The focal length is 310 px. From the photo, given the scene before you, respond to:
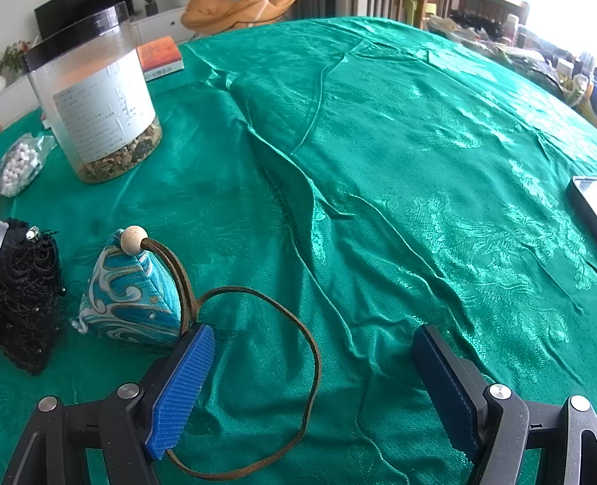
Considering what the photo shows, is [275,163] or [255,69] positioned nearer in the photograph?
[275,163]

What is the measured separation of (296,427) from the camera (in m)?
0.091

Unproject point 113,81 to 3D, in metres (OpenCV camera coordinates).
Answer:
(-0.114, -0.098, 0.144)

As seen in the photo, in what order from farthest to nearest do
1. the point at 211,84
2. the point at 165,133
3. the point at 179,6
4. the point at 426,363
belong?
the point at 179,6 > the point at 211,84 > the point at 165,133 > the point at 426,363

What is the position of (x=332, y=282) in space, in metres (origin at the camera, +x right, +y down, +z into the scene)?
(0.014, 0.016, 0.127)

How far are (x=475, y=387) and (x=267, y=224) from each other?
0.376ft

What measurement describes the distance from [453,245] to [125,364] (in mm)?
158

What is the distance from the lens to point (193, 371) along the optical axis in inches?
3.45

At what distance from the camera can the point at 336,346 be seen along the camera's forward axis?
10.9cm

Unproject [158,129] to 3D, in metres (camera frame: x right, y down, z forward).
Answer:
(-0.107, -0.085, 0.207)

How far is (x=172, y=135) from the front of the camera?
0.211 m

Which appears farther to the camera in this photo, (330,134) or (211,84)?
(211,84)

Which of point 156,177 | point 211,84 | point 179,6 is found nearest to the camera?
point 156,177

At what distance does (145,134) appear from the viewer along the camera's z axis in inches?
7.41

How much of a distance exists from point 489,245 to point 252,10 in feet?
5.735

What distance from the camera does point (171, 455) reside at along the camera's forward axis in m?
0.083

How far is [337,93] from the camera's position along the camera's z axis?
0.242 meters

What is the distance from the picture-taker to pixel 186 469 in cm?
8.1

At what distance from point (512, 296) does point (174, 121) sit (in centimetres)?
26.0

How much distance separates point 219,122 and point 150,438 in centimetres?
21.0

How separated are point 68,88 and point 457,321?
235 mm

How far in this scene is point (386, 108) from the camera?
0.225m

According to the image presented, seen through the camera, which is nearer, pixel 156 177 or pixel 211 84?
pixel 156 177
